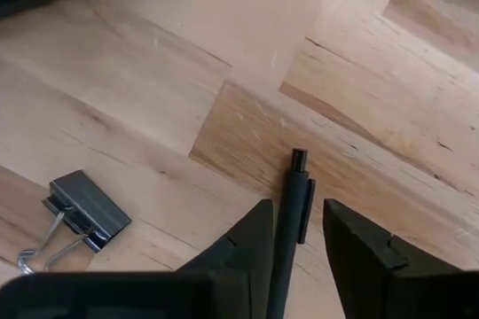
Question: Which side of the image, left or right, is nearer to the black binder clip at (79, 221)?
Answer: left

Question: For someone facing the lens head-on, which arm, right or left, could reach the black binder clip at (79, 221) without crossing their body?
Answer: right

